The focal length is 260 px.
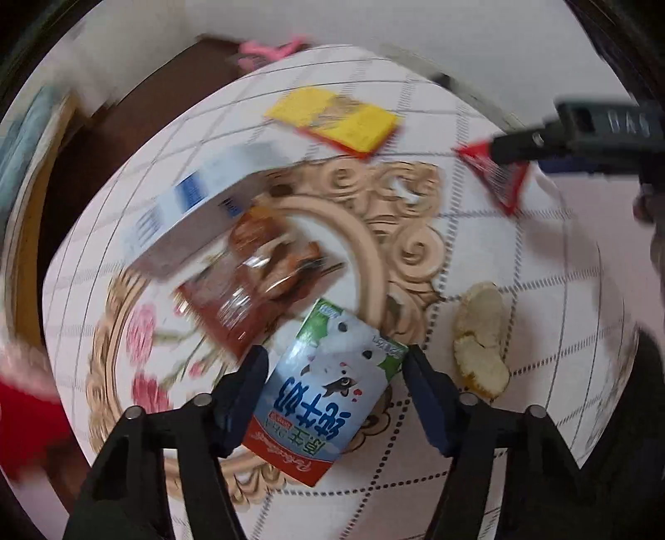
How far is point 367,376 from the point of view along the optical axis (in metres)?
0.101

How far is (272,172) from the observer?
166mm

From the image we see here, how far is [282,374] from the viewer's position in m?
0.103

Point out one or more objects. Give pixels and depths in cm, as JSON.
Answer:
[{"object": "ornate placemat", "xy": [399, 232], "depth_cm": 15.8}]

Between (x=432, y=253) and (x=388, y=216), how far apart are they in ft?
0.122

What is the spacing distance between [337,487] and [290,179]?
0.687 feet

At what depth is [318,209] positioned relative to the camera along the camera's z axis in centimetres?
16.5

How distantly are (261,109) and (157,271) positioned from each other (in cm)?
17.3

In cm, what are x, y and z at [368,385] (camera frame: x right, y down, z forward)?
(1.4, 4.3, 10.0)

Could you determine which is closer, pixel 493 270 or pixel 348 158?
pixel 493 270

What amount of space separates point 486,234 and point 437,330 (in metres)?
0.079

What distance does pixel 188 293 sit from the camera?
136mm

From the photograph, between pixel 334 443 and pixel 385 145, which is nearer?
pixel 334 443

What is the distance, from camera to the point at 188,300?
0.446ft

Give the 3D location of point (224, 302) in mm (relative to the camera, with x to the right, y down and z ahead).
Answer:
(-62, 12, 135)

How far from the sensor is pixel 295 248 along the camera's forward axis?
0.147m

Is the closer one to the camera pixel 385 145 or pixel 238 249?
pixel 238 249

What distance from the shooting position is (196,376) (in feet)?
0.465
